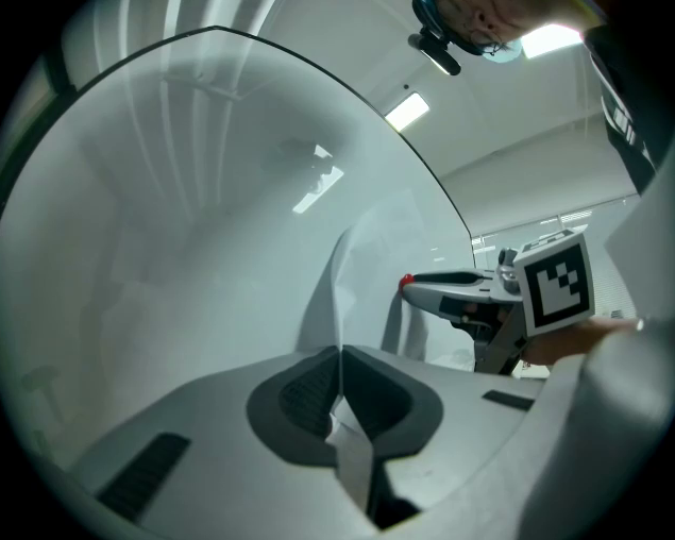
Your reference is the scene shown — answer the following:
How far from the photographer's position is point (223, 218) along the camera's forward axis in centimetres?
9.3

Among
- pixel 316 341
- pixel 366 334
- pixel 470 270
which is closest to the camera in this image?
pixel 316 341

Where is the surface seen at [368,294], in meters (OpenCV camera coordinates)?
(0.032, 0.026, 0.164)

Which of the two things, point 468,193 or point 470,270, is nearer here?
point 470,270

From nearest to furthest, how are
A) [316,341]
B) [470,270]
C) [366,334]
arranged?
[316,341] < [366,334] < [470,270]

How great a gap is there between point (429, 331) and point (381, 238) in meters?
0.186

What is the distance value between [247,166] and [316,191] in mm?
65

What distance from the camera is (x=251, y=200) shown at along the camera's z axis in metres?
0.106

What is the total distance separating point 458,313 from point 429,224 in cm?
23.2

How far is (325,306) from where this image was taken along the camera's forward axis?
132 mm

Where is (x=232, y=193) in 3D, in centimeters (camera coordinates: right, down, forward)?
(-7.6, -5.5, 9.8)

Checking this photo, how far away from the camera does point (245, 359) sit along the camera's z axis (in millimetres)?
89

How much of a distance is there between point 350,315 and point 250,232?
109mm

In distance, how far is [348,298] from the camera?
5.79 inches

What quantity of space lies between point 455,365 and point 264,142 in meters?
0.551

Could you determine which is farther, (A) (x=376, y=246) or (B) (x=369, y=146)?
(B) (x=369, y=146)

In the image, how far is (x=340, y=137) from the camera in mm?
181

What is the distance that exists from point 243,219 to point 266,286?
0.050 metres

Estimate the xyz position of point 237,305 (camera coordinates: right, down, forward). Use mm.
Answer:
(-64, 23, 92)

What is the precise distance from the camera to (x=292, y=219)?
12.5 cm

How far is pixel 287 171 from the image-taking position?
0.127 metres

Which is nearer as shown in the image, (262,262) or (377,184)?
(262,262)

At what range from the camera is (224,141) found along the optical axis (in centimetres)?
9.4
